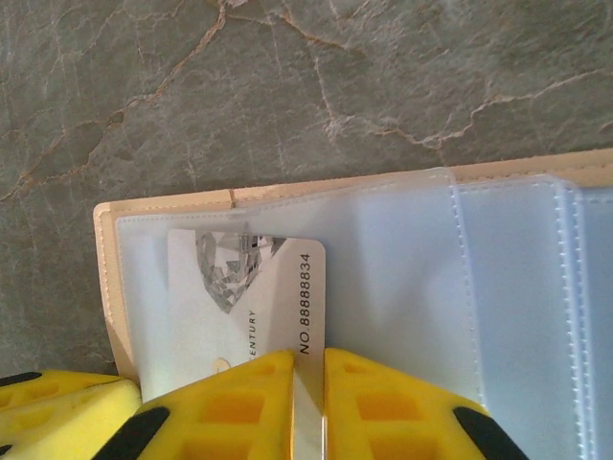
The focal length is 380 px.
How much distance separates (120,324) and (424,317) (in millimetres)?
112

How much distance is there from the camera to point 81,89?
14.5 cm

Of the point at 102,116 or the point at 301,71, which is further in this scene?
the point at 102,116

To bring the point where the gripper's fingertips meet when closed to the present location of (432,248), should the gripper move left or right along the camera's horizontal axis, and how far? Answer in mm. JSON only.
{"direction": "right", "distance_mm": 25}

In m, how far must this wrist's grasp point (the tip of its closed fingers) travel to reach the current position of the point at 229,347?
0.025

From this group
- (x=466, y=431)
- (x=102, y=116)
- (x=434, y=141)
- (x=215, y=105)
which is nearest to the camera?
(x=466, y=431)

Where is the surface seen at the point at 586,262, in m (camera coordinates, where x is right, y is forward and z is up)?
(0.049, 0.066, -0.006)

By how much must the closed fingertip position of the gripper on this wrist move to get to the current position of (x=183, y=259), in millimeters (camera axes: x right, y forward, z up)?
(-38, 17, 26)

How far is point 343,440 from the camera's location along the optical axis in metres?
0.056

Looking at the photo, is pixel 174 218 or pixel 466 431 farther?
pixel 174 218

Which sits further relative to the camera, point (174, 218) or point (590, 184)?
point (174, 218)

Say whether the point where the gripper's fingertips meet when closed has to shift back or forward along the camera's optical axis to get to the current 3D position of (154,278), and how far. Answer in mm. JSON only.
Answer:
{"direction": "forward", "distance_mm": 26}

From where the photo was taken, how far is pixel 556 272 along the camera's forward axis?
6.8cm

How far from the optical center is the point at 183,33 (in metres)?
0.119

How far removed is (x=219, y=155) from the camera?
0.115 metres

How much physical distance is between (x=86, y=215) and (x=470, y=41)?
0.474 feet

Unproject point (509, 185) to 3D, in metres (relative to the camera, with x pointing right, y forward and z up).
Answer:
(0.040, 0.074, 0.008)

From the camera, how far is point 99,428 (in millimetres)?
113

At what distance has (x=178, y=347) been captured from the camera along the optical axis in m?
0.115

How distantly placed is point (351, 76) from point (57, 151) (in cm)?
13.0

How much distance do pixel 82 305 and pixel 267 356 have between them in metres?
0.106

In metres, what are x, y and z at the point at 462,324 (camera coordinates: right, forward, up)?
(0.031, 0.076, -0.020)

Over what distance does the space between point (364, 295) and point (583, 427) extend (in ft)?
0.162

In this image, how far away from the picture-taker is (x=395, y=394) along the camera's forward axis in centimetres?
7.1

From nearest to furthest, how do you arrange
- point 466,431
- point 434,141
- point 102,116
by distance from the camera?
point 466,431
point 434,141
point 102,116

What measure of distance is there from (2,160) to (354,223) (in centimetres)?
18.3

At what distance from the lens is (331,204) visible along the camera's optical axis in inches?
3.48
